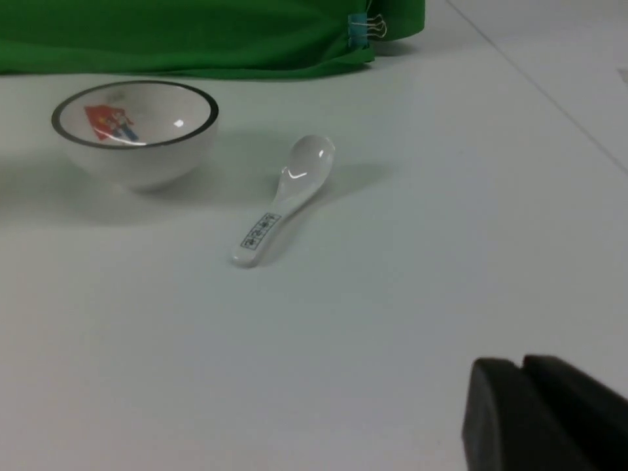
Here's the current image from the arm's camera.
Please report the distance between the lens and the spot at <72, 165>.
Looking through the camera, the spot at <72, 165> is about 45.8 cm away.
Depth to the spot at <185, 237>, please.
The spot at <185, 237> is at a depth of 38.9 cm.
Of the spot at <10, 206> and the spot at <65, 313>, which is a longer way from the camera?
Of the pair the spot at <10, 206> and the spot at <65, 313>, the one farther out is the spot at <10, 206>.
